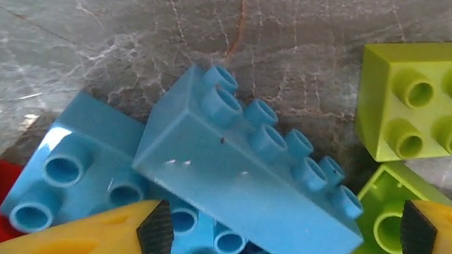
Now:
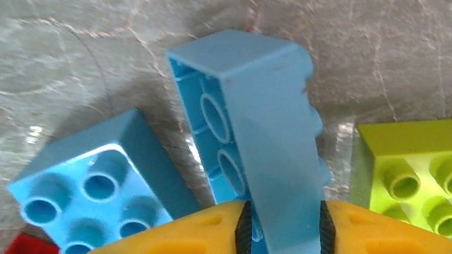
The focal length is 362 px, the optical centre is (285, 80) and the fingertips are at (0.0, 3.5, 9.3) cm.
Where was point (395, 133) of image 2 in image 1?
[406, 48]
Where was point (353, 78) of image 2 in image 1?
out of view
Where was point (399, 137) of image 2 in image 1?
[411, 51]
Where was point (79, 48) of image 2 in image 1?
out of view
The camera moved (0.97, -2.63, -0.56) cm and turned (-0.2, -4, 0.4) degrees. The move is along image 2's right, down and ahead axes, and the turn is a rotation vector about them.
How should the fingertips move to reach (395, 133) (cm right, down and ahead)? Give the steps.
Same point in image 1: (406, 48)
Lens distortion: small
With the camera's turn undone = (406, 48) rotated by (0.2, 4, -0.4) degrees = (435, 45)
Parallax in y = 45 - 133 = -88 px
Pixels from centre = 45 - 80 = -35 px
Depth = (focal length × move down - pixels from centre × move ahead) / parallax = (362 × (-2.63) - (-35) × (-0.56)) / (-88) = (-952.06 - 19.6) / (-88) = -971.66 / (-88) = 11.0 cm
Right of the camera = (x - centre x) × depth / focal length = (395 - 285) × 11.0 / 362 = 3.3 cm
Down from the camera = (y - centre y) × depth / focal length = (133 - 80) × 11.0 / 362 = 1.6 cm
From the fingertips = (right, down, depth) - fingertips = (3.3, 1.6, 11.0) - (0.0, 3.5, 9.3) = (3.3, -1.9, 1.7) cm
Would the fingertips close on that exact spot? no
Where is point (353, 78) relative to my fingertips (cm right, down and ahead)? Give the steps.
Same point in image 1: out of view, so can't triangulate
Depth ≈ 11.1 cm
Right of the camera = (x - centre x) × depth / focal length = (353 - 285) × 11.1 / 362 = 2.1 cm
Down from the camera = (y - centre y) × depth / focal length = (78 - 80) × 11.1 / 362 = -0.1 cm
From the fingertips = (right, down, depth) - fingertips = (2.1, -0.1, 11.1) - (0.0, 3.5, 9.3) = (2.1, -3.6, 1.8) cm
Would the fingertips close on that exact spot? no
